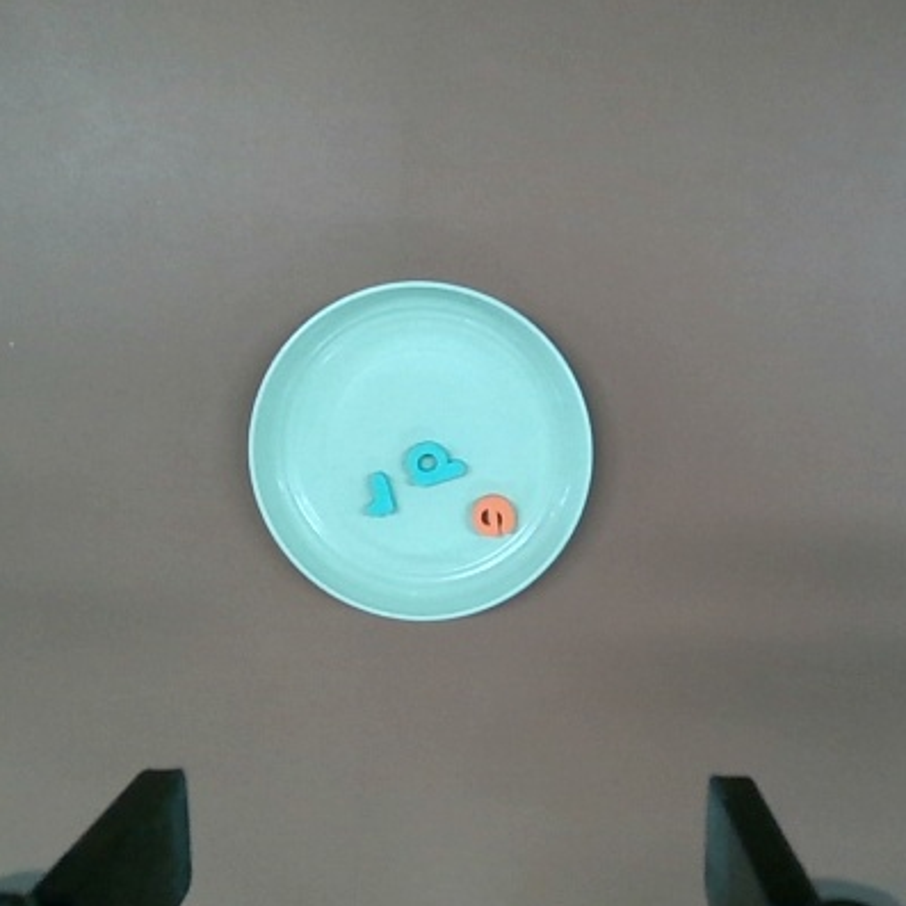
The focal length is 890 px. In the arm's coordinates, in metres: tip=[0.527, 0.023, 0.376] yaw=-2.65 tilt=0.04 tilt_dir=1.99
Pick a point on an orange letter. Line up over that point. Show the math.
Orange letter: at (494, 516)
Spot straight below the gripper: (492, 474)
Gap right in the picture ≈ 0.000 m
Gap up in the picture ≈ -0.025 m
Picture right, in the arm's axes = (cos(yaw), sin(yaw)) = (cos(-2.65), sin(-2.65)) = (-0.882, -0.472)
Picture up, in the arm's axes = (-sin(yaw), cos(yaw)) = (0.472, -0.882)
Move = gap right × picture right + gap up × picture up = 0.000 × (-0.882, -0.472) + (-0.025) × (0.472, -0.882) = (-0.012, 0.022) m
Target = tip + move = (0.527, 0.023) + (-0.012, 0.022) = (0.515, 0.045) m
Distance to move = √((-0.012)² + 0.022²) = 0.025 m
Lined up before the move (within 0.02 m)? 0.025 ≥ 0.02, so no
